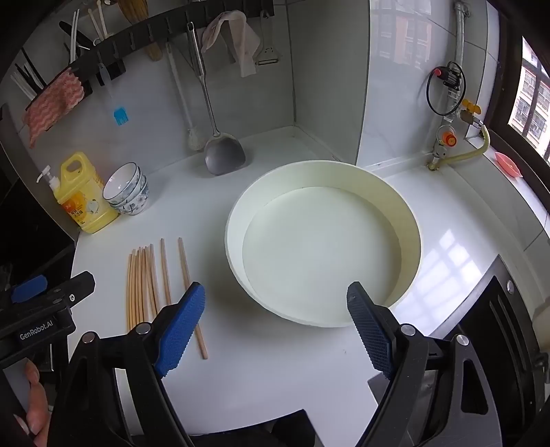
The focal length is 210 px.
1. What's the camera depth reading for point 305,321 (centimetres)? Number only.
21.4
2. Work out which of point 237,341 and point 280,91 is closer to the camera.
point 237,341
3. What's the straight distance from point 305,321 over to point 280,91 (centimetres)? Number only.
53.6
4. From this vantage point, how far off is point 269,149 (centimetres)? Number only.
55.1
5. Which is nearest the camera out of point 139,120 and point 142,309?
point 142,309
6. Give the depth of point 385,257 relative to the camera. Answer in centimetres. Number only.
30.6
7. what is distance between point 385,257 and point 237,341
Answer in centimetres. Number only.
26.3
